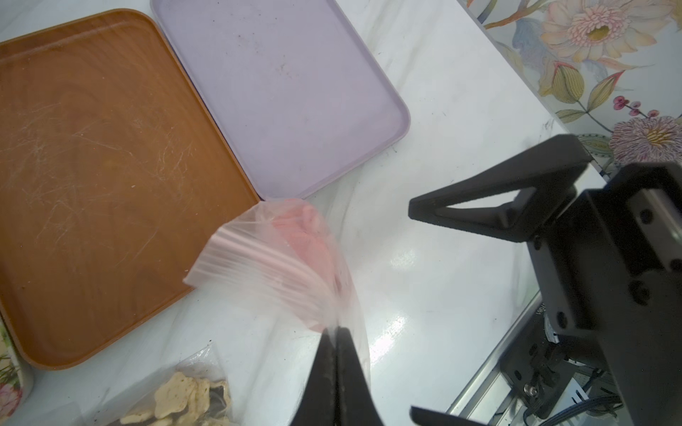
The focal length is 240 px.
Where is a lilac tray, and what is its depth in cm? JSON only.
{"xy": [306, 105], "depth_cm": 30.1}
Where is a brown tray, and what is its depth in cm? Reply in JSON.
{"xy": [124, 181], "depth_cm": 24.6}
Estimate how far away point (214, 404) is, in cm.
21.1
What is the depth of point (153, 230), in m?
0.24
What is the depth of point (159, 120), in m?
0.27
